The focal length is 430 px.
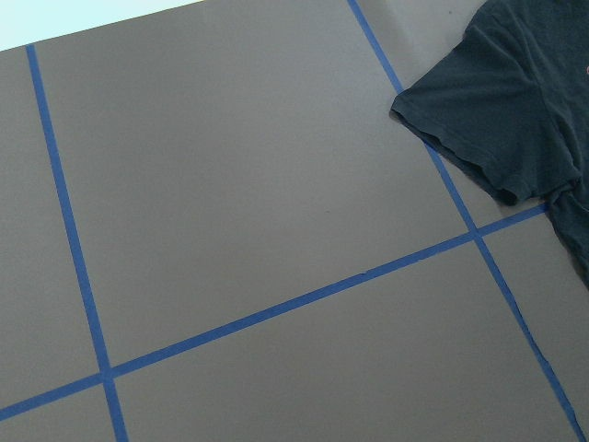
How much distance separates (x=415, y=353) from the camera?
16.87 inches

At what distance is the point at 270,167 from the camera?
1.582 feet

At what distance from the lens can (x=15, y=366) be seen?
403 millimetres

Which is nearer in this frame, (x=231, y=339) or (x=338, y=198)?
(x=231, y=339)

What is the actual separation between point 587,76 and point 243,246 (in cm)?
48.7

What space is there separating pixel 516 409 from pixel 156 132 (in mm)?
476

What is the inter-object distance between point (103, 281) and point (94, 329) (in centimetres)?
4.7

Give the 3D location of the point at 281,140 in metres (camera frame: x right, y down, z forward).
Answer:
(-0.016, -0.096, 0.493)

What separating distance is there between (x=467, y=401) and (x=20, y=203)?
499 millimetres

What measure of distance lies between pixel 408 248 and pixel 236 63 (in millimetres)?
300

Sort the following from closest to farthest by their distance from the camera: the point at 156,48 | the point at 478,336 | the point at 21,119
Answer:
1. the point at 478,336
2. the point at 21,119
3. the point at 156,48

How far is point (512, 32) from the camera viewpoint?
0.55 meters

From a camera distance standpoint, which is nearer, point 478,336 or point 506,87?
point 478,336

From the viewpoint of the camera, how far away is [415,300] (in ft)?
1.46

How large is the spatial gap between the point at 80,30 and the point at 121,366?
40.3 centimetres

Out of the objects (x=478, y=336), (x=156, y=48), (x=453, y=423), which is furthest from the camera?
(x=156, y=48)

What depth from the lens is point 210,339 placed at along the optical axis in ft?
1.38

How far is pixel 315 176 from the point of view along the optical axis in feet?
1.58

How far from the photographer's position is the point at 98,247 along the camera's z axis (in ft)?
1.45

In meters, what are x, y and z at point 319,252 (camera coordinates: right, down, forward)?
(0.026, 0.031, 0.455)

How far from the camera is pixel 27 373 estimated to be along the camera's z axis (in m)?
0.40

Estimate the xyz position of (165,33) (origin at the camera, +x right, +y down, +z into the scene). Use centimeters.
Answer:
(-16.1, -23.5, 52.9)

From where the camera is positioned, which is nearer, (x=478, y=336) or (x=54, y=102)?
(x=478, y=336)
